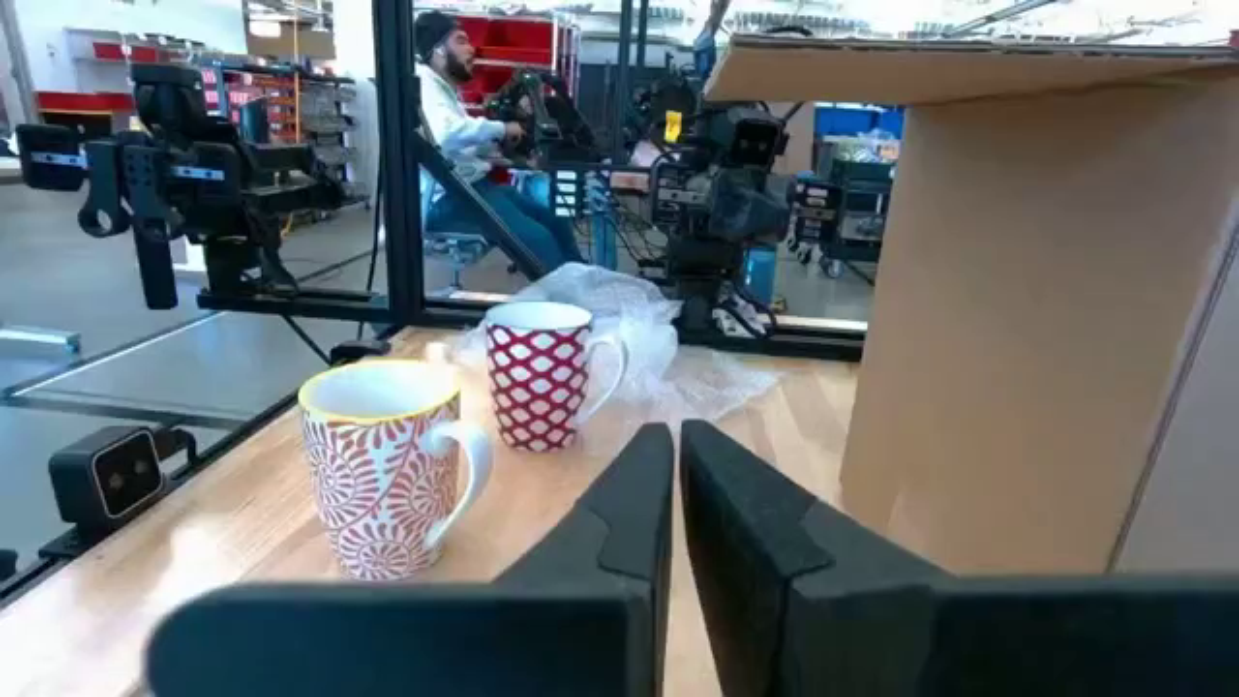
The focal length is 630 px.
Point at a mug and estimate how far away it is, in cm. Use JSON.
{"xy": [384, 428], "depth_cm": 31.5}
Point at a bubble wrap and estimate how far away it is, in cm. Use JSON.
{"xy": [686, 384], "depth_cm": 63.4}
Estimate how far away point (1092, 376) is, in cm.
19.6
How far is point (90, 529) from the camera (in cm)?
36.7
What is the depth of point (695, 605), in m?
0.342
